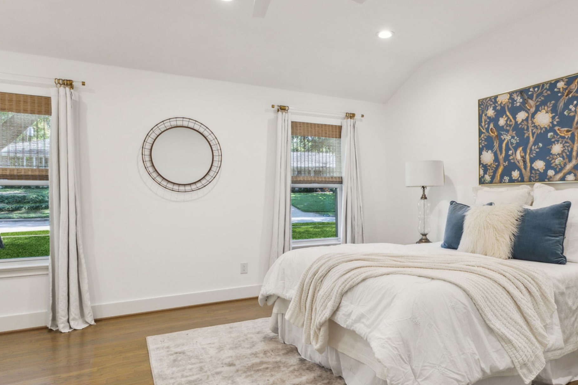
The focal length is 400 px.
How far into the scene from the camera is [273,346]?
3.02 m

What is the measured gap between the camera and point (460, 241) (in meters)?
2.96

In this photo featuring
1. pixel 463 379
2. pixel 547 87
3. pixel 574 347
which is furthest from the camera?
pixel 547 87

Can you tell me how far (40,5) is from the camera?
3.35 metres

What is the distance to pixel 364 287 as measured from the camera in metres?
1.99

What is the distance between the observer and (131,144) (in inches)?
165

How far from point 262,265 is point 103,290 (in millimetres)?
1595

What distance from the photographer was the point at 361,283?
6.64 ft

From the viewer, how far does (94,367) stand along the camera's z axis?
2.86m

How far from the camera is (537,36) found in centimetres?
321

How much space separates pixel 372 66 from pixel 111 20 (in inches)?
103

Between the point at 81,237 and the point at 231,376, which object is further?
the point at 81,237

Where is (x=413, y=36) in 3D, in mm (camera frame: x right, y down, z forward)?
(1267, -1567, 3882)

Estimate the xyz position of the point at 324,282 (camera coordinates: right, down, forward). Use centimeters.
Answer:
(21, 52, 224)

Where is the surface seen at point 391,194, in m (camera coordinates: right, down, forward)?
(1.38, 0.03, 5.15)

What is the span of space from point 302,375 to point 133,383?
1047mm

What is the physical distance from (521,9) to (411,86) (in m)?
1.62

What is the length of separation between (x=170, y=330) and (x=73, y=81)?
8.06ft

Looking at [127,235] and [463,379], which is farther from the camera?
[127,235]

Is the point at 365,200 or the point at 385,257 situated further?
the point at 365,200

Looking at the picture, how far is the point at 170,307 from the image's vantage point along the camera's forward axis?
4.25 m

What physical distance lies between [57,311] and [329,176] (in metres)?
3.13

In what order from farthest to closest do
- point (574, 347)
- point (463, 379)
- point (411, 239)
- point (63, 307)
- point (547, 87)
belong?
point (411, 239) > point (63, 307) > point (547, 87) > point (574, 347) > point (463, 379)
